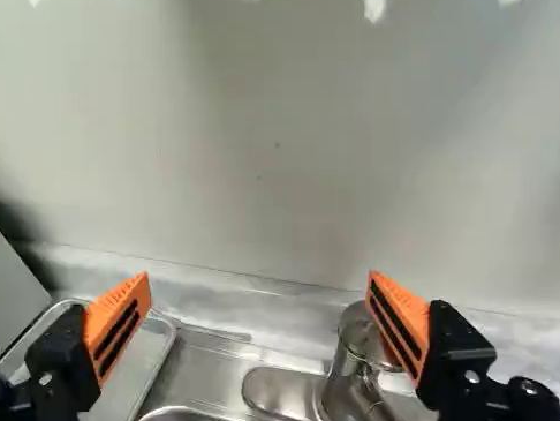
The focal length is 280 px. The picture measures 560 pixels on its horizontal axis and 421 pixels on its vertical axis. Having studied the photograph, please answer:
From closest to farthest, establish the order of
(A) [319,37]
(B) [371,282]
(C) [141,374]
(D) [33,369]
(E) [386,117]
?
1. (D) [33,369]
2. (B) [371,282]
3. (A) [319,37]
4. (E) [386,117]
5. (C) [141,374]

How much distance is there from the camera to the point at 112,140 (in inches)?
12.20

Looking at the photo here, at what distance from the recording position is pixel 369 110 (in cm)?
25.0

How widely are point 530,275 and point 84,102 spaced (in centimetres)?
53.1

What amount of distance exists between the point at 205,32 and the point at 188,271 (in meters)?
0.31

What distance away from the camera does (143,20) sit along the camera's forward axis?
0.768 ft

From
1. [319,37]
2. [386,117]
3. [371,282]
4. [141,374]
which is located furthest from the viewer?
[141,374]

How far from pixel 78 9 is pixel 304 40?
0.21 m

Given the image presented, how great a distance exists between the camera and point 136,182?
1.121 ft

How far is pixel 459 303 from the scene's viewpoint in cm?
36.9

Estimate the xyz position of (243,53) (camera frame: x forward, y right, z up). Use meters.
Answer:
(0.239, -0.032, 0.136)

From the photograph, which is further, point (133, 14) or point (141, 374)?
point (141, 374)

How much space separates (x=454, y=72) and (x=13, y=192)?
22.87 inches

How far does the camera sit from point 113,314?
0.413ft

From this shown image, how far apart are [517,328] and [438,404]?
0.33 meters

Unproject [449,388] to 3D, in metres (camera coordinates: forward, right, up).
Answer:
(0.106, 0.063, -0.066)

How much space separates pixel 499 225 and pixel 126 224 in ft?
1.51

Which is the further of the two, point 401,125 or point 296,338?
point 296,338

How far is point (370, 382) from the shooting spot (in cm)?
25.8

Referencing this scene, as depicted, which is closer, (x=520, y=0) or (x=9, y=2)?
(x=520, y=0)

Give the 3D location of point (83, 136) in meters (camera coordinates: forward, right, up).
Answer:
(0.314, -0.238, 0.089)

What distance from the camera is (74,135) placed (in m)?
0.32

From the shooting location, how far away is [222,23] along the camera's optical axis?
0.23 m
